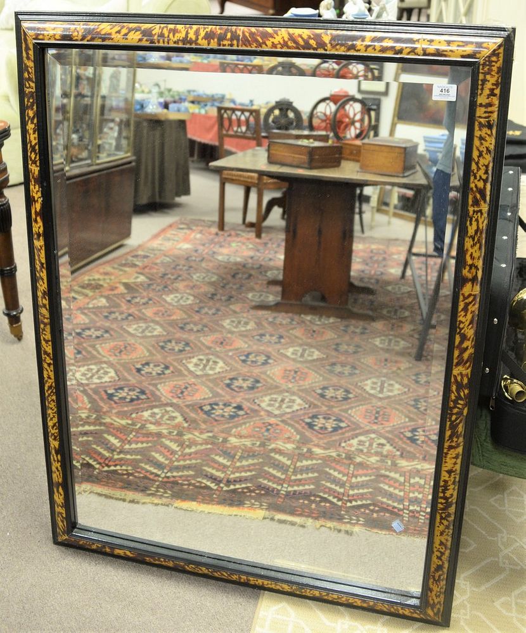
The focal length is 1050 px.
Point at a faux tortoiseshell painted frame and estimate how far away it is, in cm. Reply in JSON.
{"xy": [468, 274], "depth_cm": 200.6}
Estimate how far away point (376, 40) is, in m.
1.933
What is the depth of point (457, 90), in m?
1.942
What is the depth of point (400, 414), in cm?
269.7
